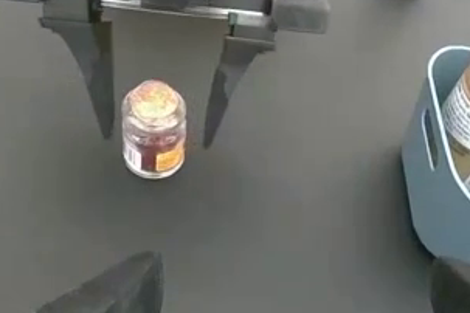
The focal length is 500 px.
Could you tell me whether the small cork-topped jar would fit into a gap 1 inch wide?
No.

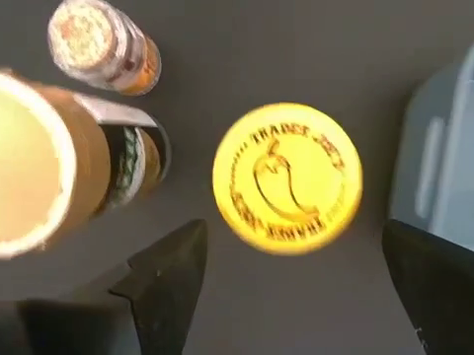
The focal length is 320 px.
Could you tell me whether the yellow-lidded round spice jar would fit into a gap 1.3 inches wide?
No.

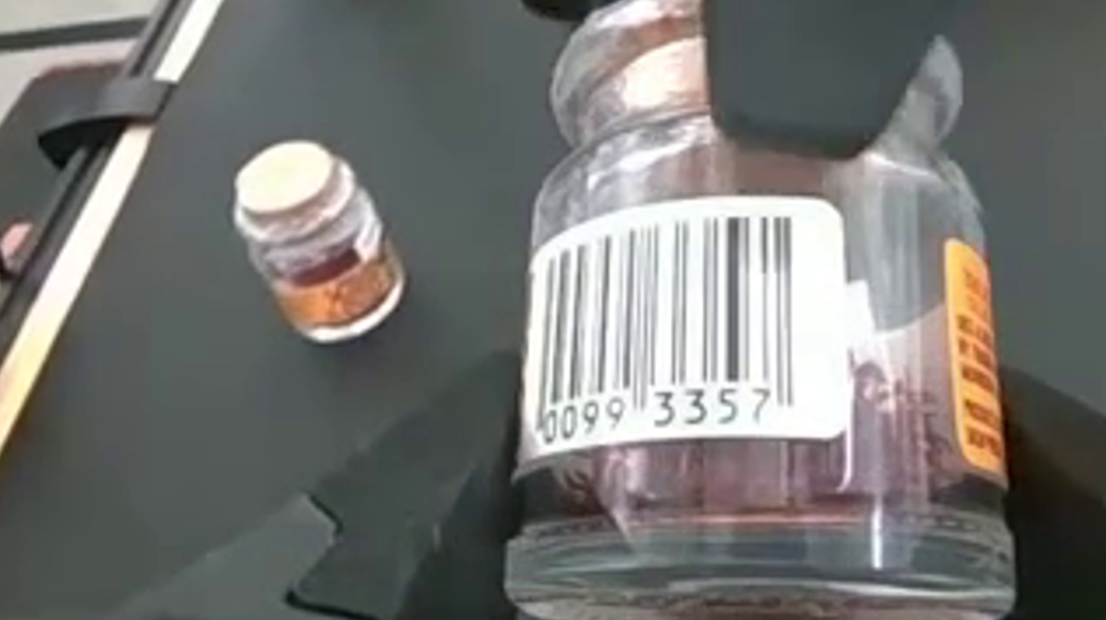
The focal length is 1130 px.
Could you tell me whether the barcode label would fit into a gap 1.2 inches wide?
Yes.

